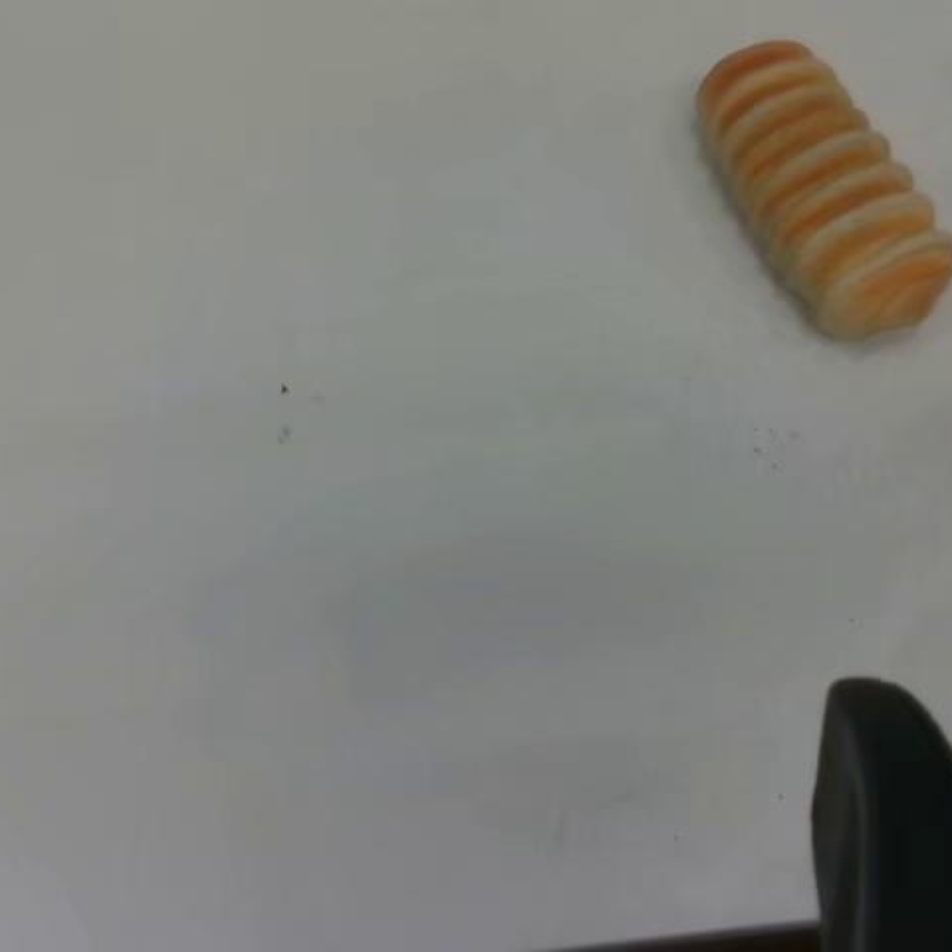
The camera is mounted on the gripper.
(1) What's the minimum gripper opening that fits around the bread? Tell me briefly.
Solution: 0.062 m, roughly.
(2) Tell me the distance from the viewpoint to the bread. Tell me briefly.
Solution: I'd estimate 0.479 m.
